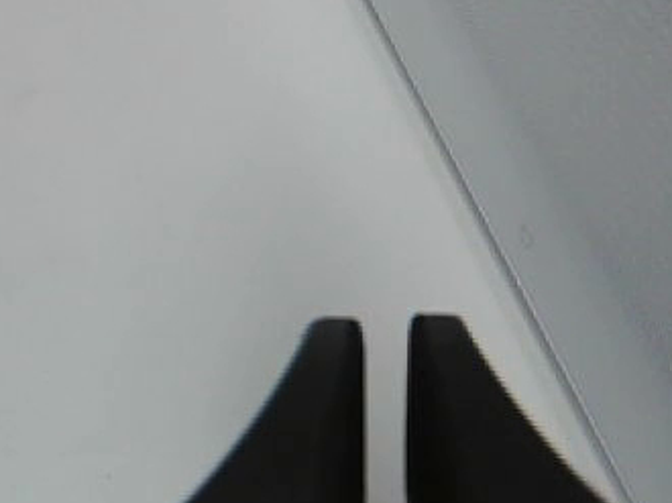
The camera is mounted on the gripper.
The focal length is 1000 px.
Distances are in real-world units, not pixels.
The point at (x=375, y=231) and the point at (x=583, y=19) are 5.7 inches apart.
The distance from the camera to the point at (x=192, y=131) is 16.7 inches.
In camera coordinates, the point at (x=583, y=19) has a depth of 11.5 inches.
Out of the point at (x=375, y=231) and the point at (x=544, y=178), closest to the camera is the point at (x=544, y=178).
The point at (x=5, y=328) has a depth from the camera of 15.0 inches.
